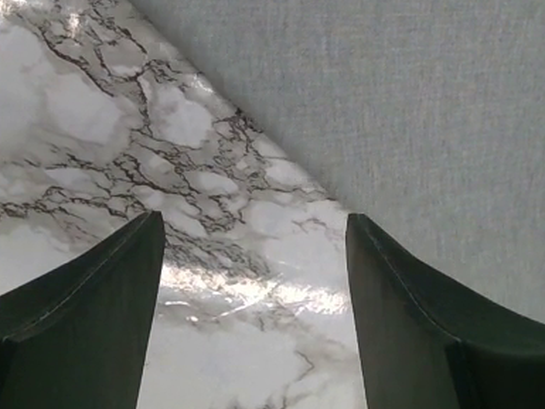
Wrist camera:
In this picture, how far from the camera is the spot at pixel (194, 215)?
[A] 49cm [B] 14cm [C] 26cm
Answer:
[C] 26cm
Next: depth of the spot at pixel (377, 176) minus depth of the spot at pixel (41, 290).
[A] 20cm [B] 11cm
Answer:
[A] 20cm
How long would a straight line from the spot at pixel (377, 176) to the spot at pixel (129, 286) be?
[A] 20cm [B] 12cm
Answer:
[A] 20cm
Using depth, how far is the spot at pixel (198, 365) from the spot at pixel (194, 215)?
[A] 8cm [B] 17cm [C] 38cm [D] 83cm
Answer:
[A] 8cm
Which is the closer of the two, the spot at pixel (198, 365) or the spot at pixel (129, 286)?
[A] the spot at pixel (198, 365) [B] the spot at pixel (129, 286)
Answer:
[B] the spot at pixel (129, 286)
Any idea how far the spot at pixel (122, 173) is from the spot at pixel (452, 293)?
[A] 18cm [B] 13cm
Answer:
[A] 18cm
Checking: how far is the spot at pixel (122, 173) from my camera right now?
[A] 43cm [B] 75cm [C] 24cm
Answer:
[C] 24cm
